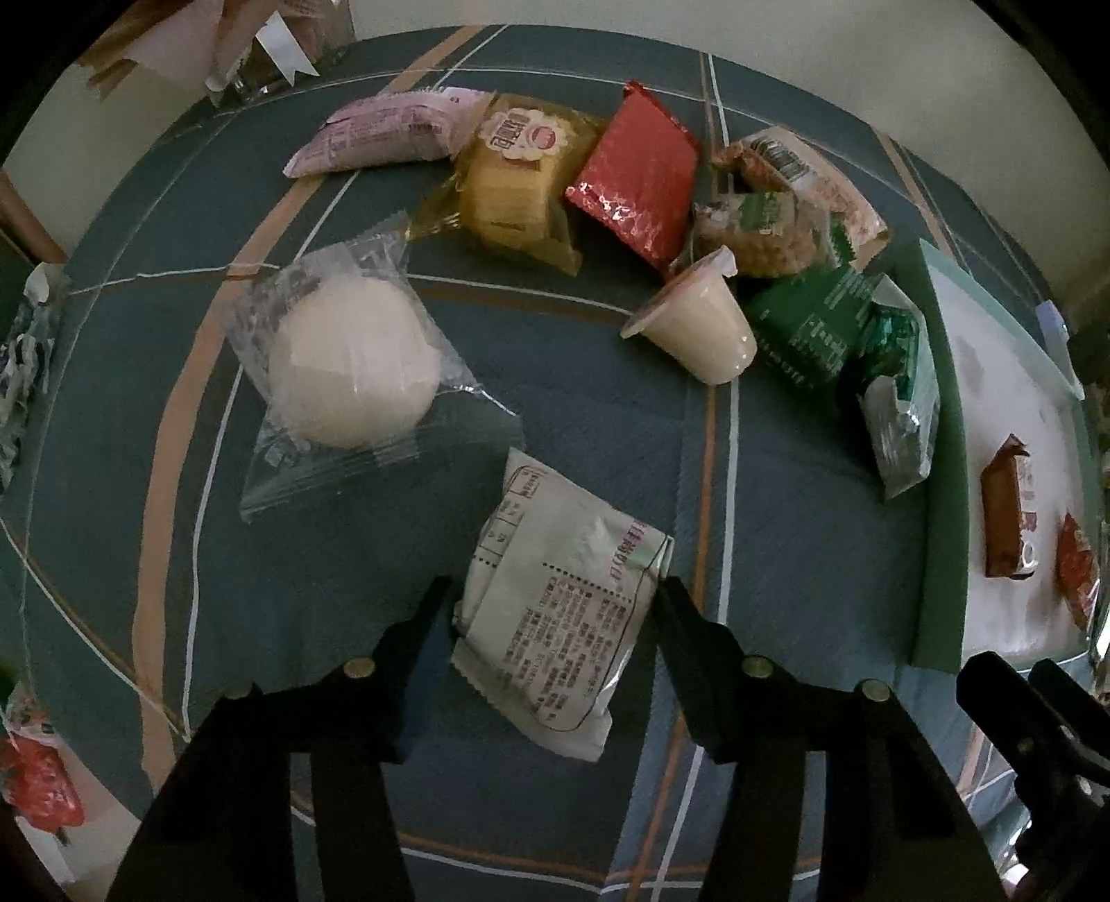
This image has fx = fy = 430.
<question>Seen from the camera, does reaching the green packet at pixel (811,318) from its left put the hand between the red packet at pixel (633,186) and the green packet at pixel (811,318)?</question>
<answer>Yes.</answer>
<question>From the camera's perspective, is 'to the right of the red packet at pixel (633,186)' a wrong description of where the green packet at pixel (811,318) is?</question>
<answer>No.</answer>
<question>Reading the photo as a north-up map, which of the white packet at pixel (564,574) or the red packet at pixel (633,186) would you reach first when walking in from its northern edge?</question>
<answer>The red packet.</answer>
